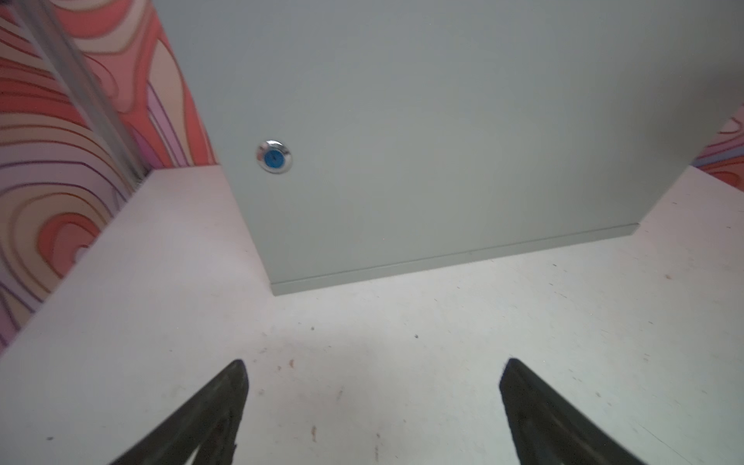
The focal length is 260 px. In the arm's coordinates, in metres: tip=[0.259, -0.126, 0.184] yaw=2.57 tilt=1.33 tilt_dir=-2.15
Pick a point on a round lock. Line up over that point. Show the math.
Round lock: pixel (273, 157)
Spot straight below the gripper: below the picture
Gap right in the picture ≈ -0.080 m
Gap up in the picture ≈ 0.159 m
Picture right, in the arm's axes = (cos(yaw), sin(yaw)) = (cos(2.57), sin(2.57)) = (-0.841, 0.541)
Picture up, in the arm's axes = (-sin(yaw), cos(yaw)) = (-0.541, -0.841)
Move = gap right × picture right + gap up × picture up = -0.080 × (-0.841, 0.541) + 0.159 × (-0.541, -0.841) = (-0.019, -0.177) m
Target = tip + move = (0.259, -0.126) + (-0.019, -0.177) = (0.240, -0.303) m
Distance to move = √((-0.019)² + (-0.177)²) = 0.178 m
Already lined up (within 0.02 m)? 0.178 ≥ 0.02, so no
